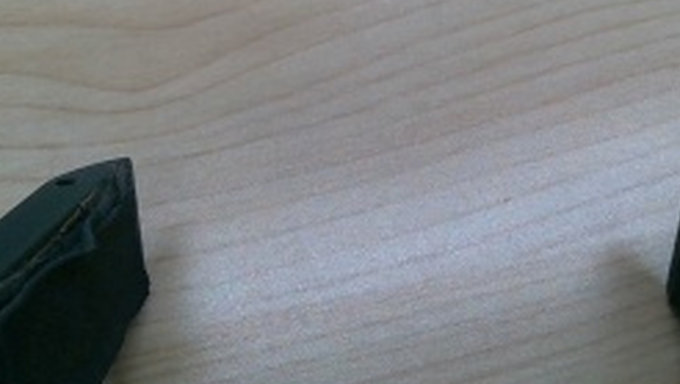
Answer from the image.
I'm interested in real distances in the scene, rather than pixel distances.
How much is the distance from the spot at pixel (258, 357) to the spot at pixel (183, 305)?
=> Estimated: 0.015 m.
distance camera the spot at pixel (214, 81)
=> Roughly 0.116 m from the viewpoint.
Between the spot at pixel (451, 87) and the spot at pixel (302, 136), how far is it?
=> That's roughly 0.030 m.
